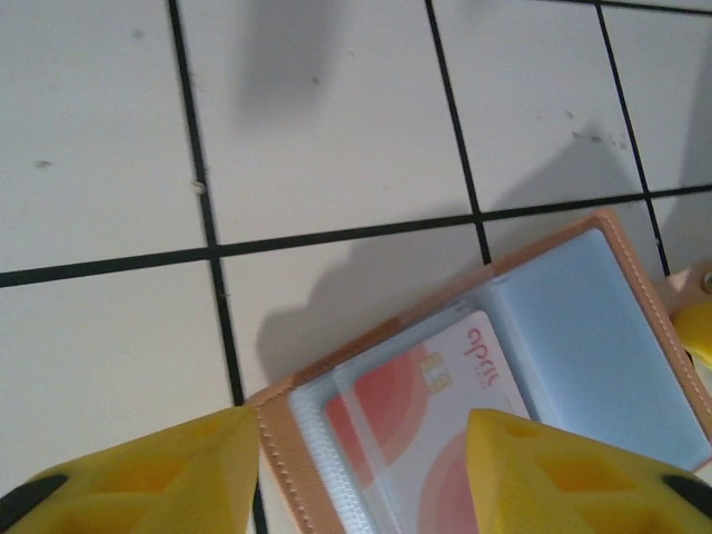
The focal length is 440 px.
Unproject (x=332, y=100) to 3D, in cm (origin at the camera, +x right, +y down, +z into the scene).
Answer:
(-0.8, -6.1, 15.8)

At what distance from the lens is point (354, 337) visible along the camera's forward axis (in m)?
0.15

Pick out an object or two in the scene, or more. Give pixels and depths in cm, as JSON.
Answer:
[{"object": "credit card", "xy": [445, 423], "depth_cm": 14.1}]

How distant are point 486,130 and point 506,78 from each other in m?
0.03

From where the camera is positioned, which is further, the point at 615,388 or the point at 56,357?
the point at 615,388

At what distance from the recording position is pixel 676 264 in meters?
0.21

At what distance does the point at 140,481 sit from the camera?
0.238 feet

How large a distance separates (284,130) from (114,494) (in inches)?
4.70

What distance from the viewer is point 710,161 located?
0.23m

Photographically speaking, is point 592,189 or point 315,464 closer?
point 315,464

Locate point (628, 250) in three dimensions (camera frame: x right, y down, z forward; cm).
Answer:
(11.0, -0.7, 17.5)

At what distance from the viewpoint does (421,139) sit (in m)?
0.17

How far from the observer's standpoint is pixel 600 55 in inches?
8.31

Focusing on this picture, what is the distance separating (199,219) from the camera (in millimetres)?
136

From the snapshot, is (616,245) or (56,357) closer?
(56,357)

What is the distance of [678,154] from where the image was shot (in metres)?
0.22

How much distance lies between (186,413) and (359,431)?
5.2 centimetres

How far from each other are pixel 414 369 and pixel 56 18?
0.502 feet
